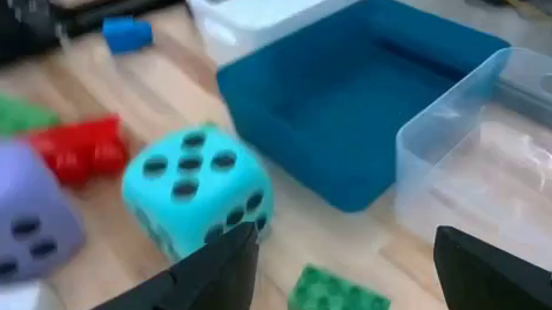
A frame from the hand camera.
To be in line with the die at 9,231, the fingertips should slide 8.4 inches to the left.
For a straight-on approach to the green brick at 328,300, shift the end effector 0.0 inches to the left and 4.5 inches down.
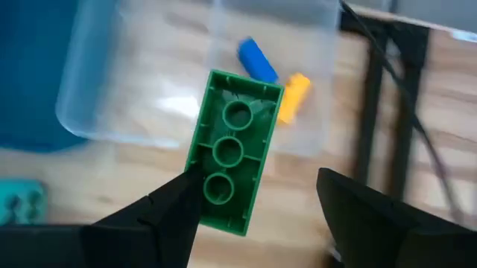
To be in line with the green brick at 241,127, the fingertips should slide 0.4 inches to the left.
